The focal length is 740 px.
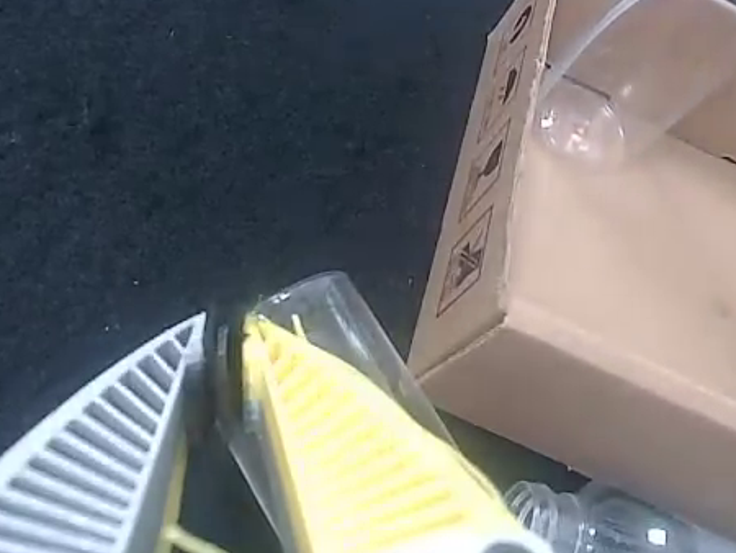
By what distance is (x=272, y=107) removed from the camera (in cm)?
23.6

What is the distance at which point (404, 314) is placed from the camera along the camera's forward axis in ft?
0.710

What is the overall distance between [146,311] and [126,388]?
0.081 metres

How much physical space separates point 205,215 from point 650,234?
0.522 feet

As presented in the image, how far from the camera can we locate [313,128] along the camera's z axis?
9.40 inches

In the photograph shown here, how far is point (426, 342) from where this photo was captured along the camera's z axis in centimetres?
20.1

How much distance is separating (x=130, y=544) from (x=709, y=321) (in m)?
0.227

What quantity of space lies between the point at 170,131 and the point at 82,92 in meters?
0.028

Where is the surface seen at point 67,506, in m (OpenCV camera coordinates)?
(-0.035, 0.027, 0.087)

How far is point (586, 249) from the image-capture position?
25.8 cm

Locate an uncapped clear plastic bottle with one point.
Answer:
(327,314)

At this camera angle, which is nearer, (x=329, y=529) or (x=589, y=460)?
(x=329, y=529)

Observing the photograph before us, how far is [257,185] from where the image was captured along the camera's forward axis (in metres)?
0.219

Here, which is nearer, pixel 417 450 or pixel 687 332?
pixel 417 450

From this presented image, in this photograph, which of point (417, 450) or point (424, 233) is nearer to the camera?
point (417, 450)

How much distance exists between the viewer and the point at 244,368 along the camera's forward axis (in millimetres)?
126

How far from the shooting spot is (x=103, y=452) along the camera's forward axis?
0.095 metres

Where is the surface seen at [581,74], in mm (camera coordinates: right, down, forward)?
(77, -73, 274)
